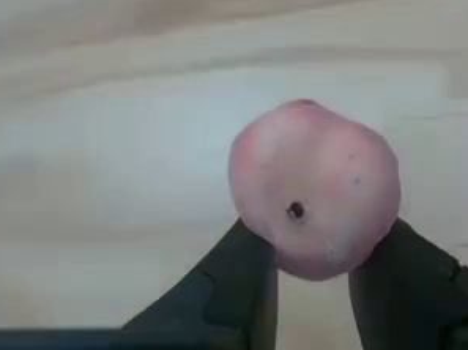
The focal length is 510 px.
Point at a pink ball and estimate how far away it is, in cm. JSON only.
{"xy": [314, 171], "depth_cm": 8.3}
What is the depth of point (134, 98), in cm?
20.5
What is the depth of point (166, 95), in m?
0.203
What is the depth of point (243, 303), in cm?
6.3
